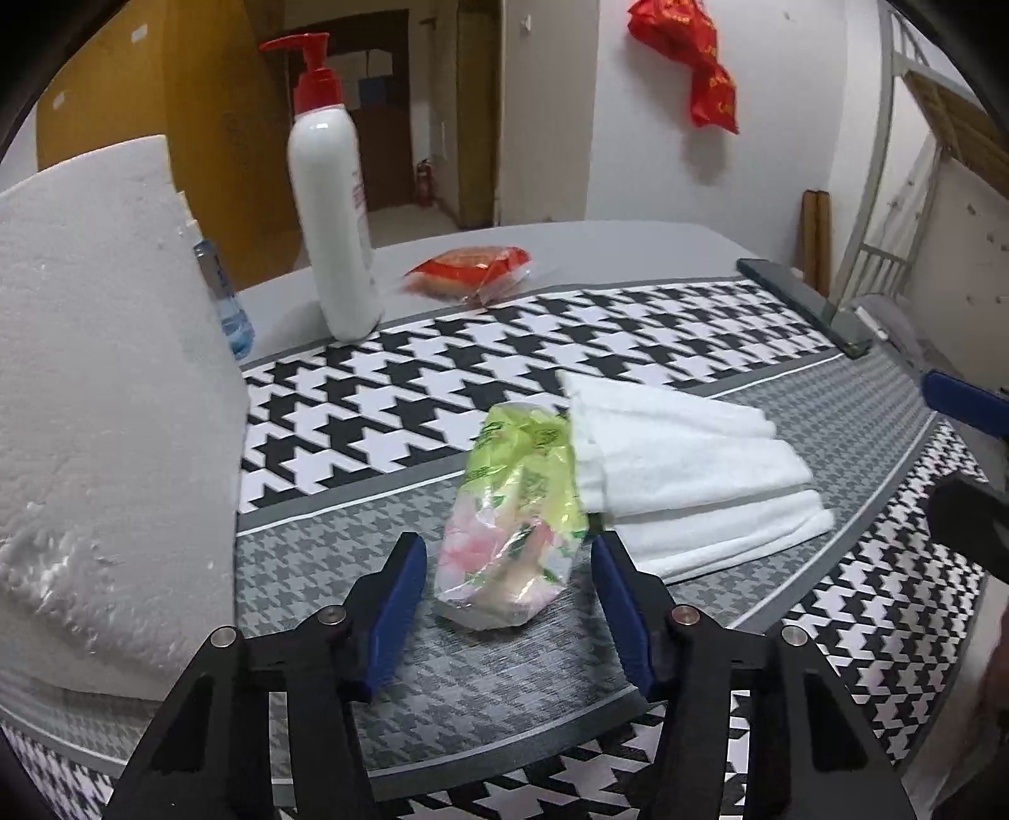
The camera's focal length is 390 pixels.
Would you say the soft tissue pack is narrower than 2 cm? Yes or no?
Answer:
No.
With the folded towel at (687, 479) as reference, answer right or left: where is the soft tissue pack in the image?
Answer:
Left.
